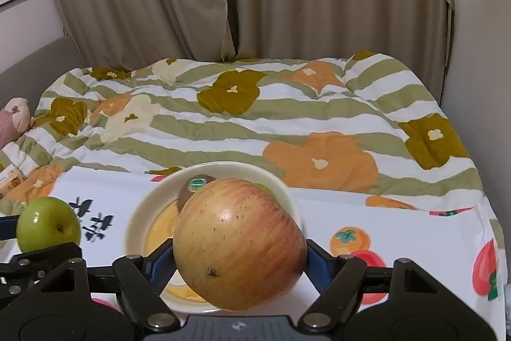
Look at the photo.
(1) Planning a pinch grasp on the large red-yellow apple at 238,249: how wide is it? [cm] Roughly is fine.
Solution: 5 centimetres
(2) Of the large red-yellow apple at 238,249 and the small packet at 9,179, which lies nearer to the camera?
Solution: The large red-yellow apple
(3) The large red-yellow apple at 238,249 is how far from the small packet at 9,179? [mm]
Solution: 1040 millimetres
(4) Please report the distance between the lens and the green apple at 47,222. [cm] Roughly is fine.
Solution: 14 centimetres
